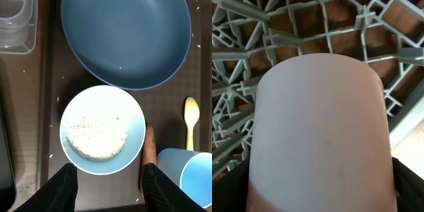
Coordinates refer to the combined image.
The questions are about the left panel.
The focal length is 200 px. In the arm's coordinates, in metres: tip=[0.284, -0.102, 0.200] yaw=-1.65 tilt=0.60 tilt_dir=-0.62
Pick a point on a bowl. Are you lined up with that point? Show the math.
Bowl: at (102, 130)
Where the gripper would land if lowered vertically: (64, 134)
Offset right in the image ≈ 0.060 m
Offset up in the image ≈ 0.003 m
Image right, in the arm's axes = (cos(yaw), sin(yaw)) = (cos(-1.65), sin(-1.65)) = (-0.079, -0.997)
Image up, in the arm's axes = (-sin(yaw), cos(yaw)) = (0.997, -0.079)
Move = offset right · image right + offset up · image up = 0.060 · (-0.079, -0.997) + 0.003 · (0.997, -0.079) = (-0.002, -0.060) m
Goal = tip + move = (0.284, -0.102) + (-0.002, -0.060) = (0.282, -0.162) m
Length of the move = √((-0.002)² + (-0.060)²) = 0.060 m
Lined up (within 0.02 m)? 0.060 ≥ 0.02, so no
